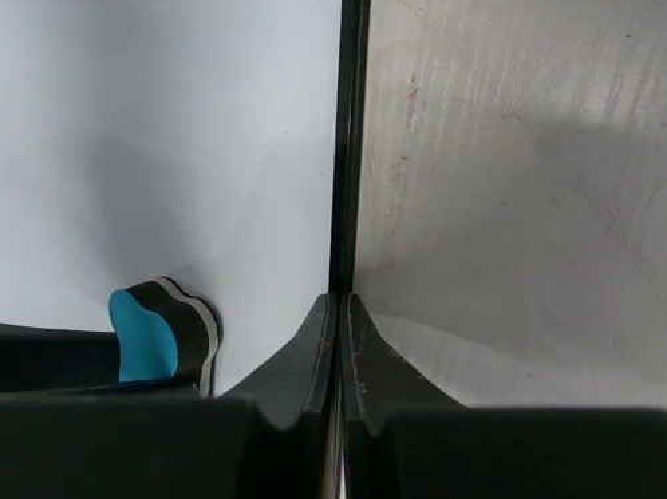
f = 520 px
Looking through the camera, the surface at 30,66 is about 22.2 cm away.
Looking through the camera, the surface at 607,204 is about 11.3 cm away.
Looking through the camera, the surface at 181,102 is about 17.8 cm away.
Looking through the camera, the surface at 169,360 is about 17.6 cm away.
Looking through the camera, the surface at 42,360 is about 17.5 cm away.
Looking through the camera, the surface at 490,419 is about 3.3 cm away.
